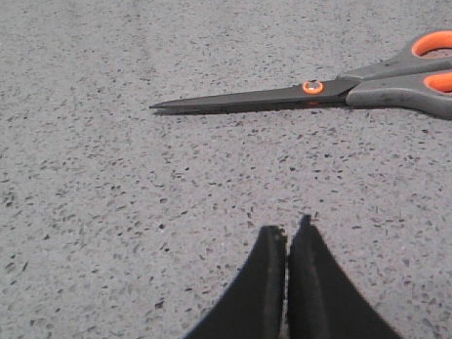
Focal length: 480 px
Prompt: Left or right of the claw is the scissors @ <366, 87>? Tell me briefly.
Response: The scissors @ <366, 87> lie to the gripper's right.

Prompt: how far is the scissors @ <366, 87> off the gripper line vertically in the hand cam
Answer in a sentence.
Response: The up/down move of the end effector in its own frame that lines it up with the scissors @ <366, 87> is 3 mm up.

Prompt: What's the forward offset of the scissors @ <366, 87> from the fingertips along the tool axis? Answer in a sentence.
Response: The forward offset of the scissors @ <366, 87> from the gripper's fingertips along the tool axis is 139 mm.

